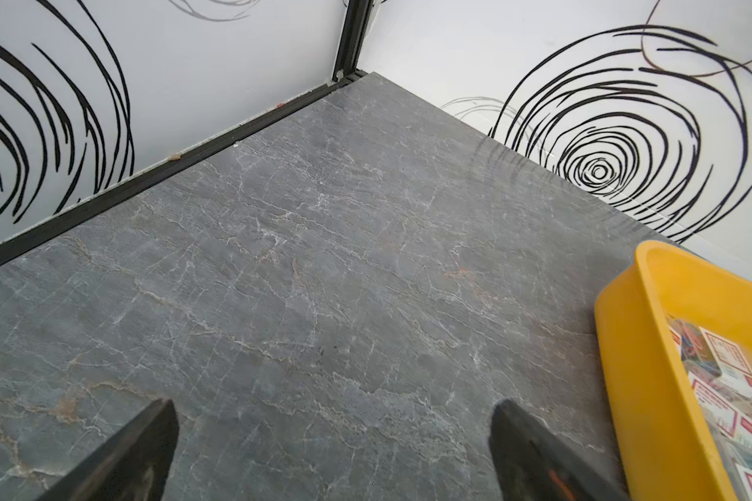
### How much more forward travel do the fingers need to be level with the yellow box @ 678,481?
Still 40 millimetres.

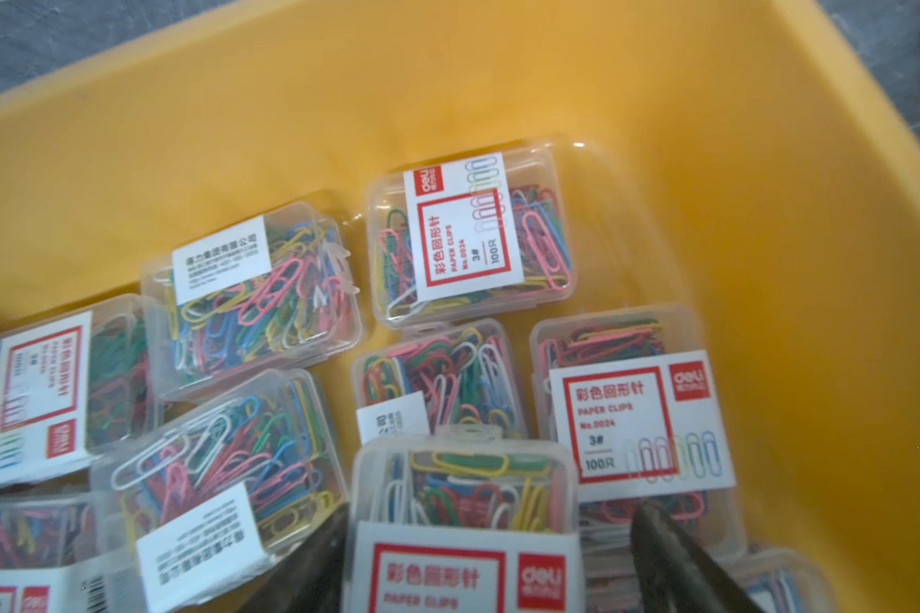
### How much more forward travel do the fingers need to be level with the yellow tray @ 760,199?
Still 32 millimetres.

